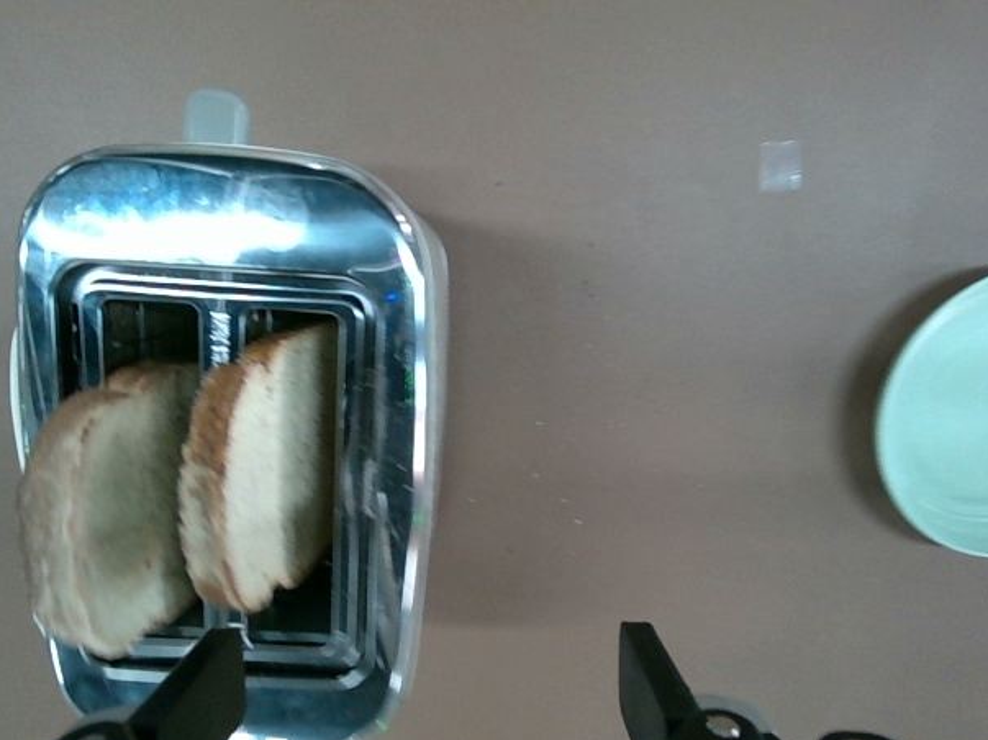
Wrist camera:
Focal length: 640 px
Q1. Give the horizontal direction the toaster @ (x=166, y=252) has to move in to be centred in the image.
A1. Right

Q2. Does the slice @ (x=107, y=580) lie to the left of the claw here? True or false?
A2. True

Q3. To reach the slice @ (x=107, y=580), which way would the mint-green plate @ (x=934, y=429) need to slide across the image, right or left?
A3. Left

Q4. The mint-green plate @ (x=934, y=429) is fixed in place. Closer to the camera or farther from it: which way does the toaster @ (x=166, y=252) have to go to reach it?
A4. Farther

